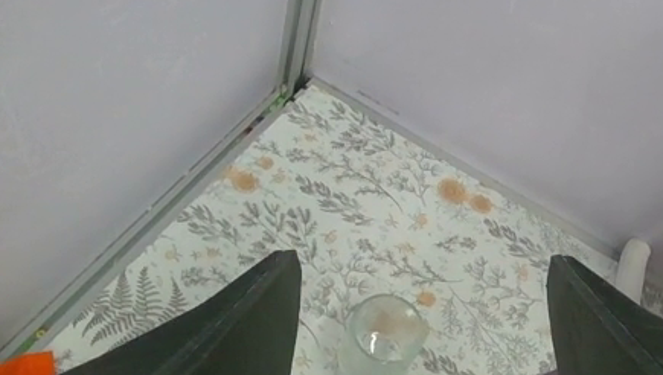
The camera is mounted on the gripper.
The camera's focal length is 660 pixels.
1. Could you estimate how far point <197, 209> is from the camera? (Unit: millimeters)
754 millimeters
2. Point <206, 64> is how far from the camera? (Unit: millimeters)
720 millimeters
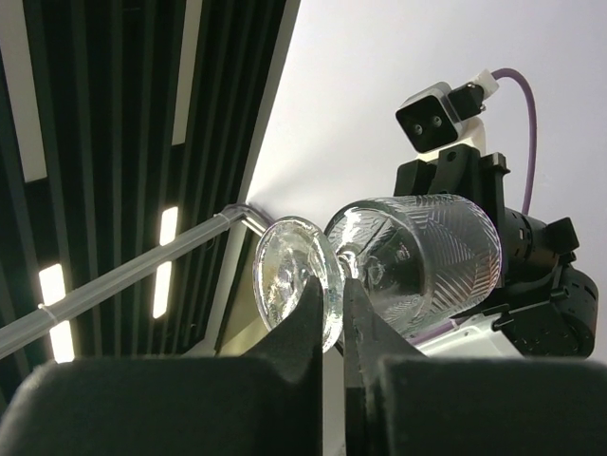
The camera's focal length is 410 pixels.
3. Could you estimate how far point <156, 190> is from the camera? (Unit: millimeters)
2517 millimeters
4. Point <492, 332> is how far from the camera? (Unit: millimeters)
349 millimeters
